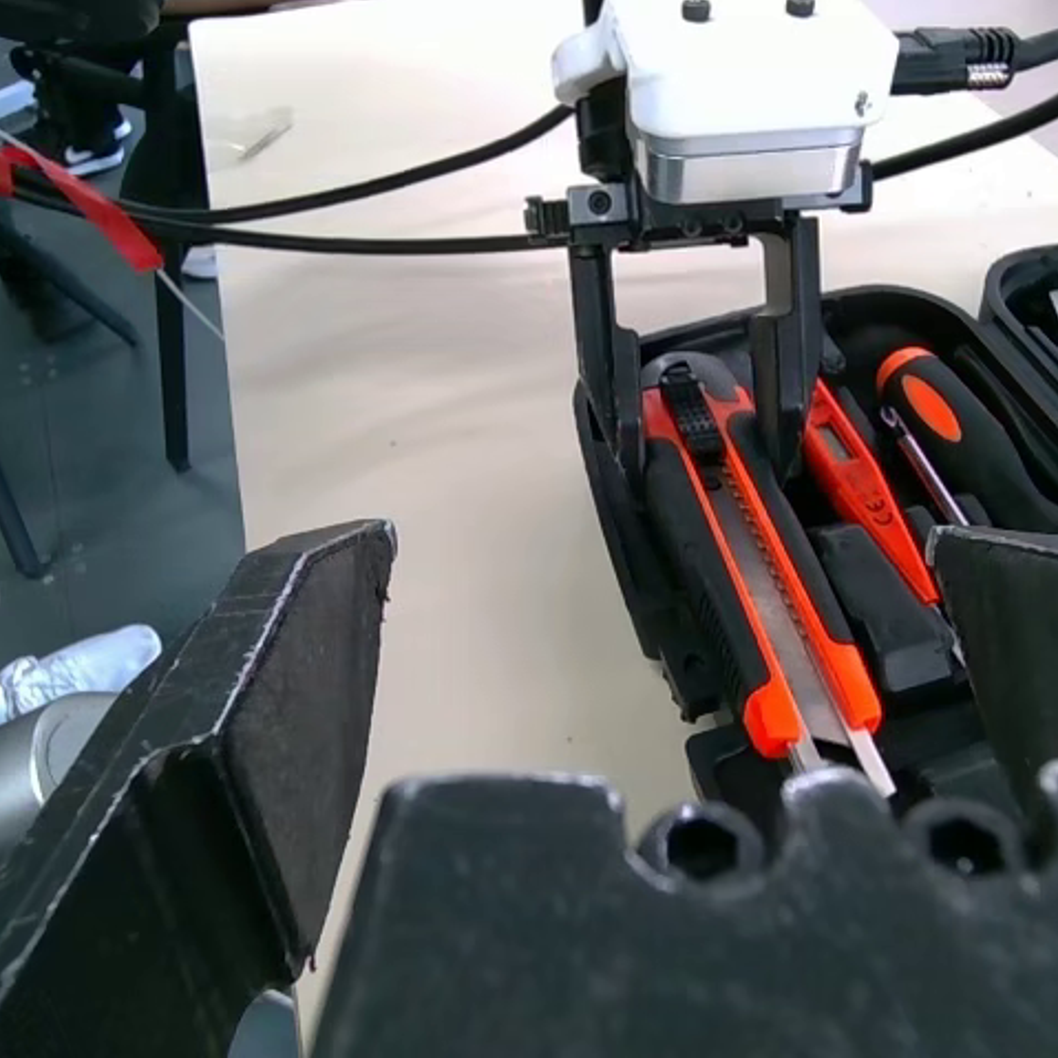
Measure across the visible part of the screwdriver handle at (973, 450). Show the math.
Physical span ≈ 2.3 cm
Opposite edges: (942, 474), (1002, 429)
Apparent span = √((1002 − 942)² + (474 − 429)²) = 75 px
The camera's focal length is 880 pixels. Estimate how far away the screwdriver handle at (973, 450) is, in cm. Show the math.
Distance from the camera = focal length × physical span / apparent span = 880 × 2.3 / 75 = 27.0 cm
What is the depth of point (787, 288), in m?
0.23
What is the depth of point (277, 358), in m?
0.34
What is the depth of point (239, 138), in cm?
45.2
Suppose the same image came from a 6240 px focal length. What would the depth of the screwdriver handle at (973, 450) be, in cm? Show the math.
Distance from the camera = focal length × physical span / apparent span = 6240 × 2.3 / 75 = 191.4 cm
